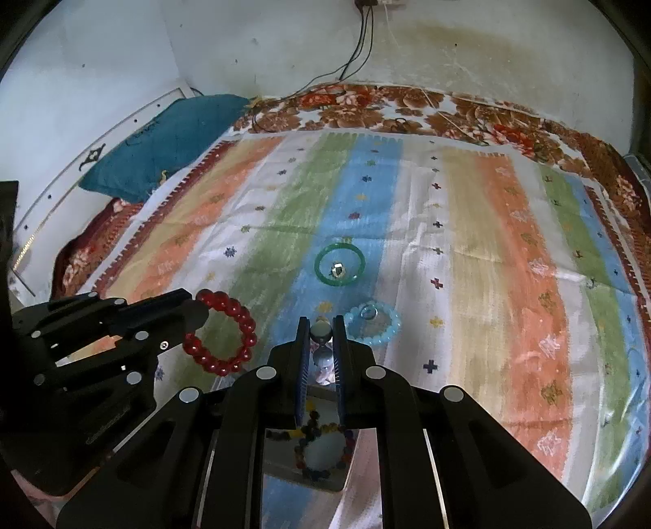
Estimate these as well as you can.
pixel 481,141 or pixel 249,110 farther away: pixel 249,110
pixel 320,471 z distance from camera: 190 mm
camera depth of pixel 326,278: 351 mm
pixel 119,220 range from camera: 550 mm
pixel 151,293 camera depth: 369 mm
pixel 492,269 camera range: 308 mm
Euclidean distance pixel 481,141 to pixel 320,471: 803 mm
